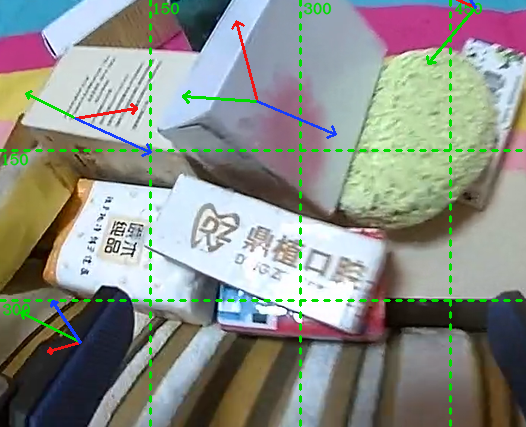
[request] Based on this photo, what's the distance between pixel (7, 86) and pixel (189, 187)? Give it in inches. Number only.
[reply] 8.7
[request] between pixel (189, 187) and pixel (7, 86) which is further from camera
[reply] pixel (7, 86)
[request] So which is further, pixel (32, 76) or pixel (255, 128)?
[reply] pixel (32, 76)
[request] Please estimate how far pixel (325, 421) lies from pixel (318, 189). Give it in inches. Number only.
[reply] 3.2
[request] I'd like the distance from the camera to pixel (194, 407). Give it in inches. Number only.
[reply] 5.7
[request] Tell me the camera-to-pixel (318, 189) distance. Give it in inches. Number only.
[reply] 6.6
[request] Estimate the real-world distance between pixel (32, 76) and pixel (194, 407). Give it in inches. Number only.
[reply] 10.1
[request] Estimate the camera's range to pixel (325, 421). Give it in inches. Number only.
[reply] 5.3
